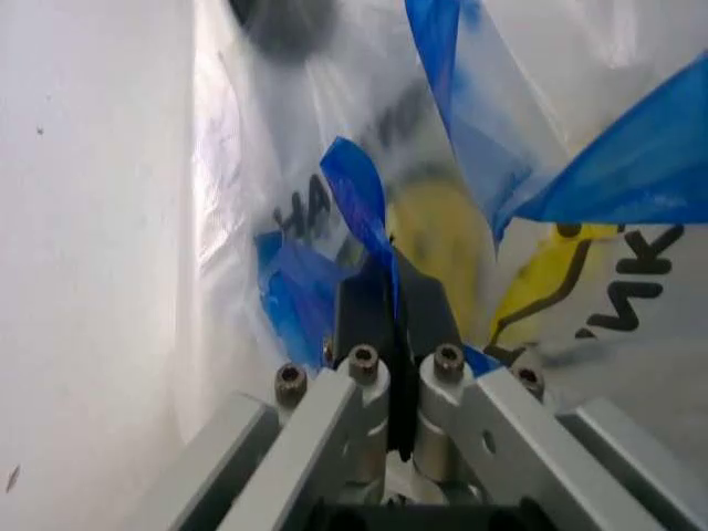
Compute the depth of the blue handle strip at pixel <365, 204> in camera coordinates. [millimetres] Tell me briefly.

116 mm from the camera.

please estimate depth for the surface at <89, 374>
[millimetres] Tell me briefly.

About 207 mm.

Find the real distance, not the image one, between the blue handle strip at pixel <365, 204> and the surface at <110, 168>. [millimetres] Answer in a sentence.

They're about 156 mm apart.

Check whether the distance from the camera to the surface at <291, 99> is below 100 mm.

no

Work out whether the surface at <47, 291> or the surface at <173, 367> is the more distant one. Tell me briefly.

Looks like the surface at <173, 367>.

